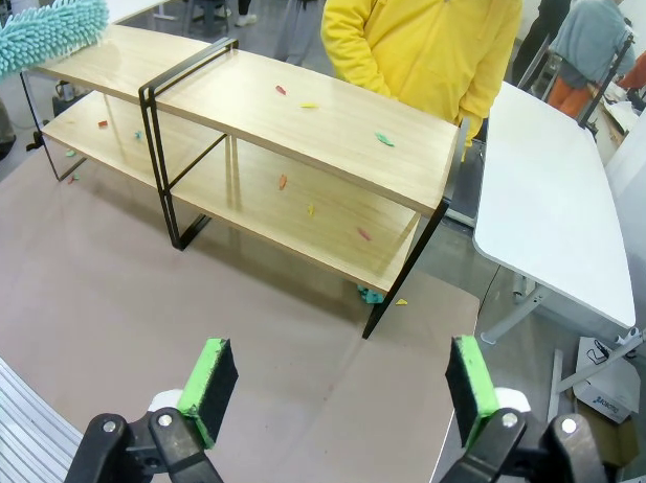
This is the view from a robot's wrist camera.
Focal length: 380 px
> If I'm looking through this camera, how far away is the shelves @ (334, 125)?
46.7 centimeters
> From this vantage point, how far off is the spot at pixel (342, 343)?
62.9 centimeters
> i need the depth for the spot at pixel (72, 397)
49.0 centimeters
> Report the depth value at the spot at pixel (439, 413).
55.4 centimeters
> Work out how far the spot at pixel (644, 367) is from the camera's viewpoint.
149.7 centimeters
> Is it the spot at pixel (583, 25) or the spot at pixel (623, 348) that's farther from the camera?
the spot at pixel (583, 25)
